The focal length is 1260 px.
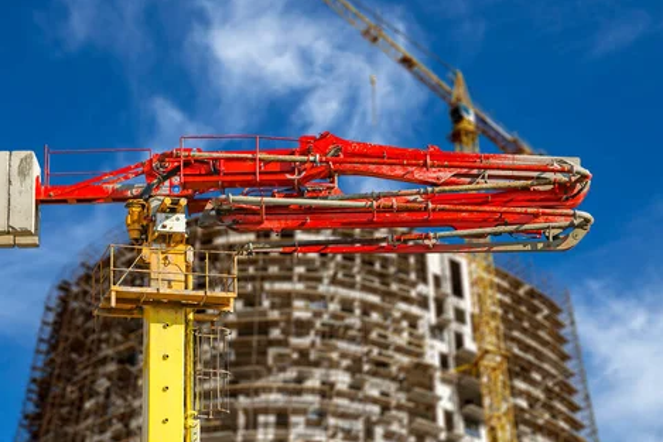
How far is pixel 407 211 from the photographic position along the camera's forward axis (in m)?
33.2

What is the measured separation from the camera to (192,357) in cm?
3099

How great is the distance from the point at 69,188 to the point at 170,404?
6803 millimetres

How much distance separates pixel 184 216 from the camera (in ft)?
105

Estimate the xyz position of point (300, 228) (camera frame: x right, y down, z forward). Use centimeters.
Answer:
(-82, 19, 3342)

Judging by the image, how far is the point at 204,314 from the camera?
32.1 m

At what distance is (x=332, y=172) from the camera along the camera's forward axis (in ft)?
110

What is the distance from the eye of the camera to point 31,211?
31.6 meters

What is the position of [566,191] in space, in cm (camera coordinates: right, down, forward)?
(642, -81, 3452)

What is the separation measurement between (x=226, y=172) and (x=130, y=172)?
2.51m

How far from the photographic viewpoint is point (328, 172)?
3350 cm

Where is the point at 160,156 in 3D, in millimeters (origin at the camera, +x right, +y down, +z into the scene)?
(-4454, -1693, 32956)

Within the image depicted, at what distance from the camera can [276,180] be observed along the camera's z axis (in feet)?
109

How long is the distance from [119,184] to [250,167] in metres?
3.45

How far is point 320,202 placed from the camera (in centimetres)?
3180

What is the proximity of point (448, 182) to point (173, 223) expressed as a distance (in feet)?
25.2

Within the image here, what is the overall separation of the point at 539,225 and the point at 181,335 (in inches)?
394

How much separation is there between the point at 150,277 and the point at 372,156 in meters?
7.00
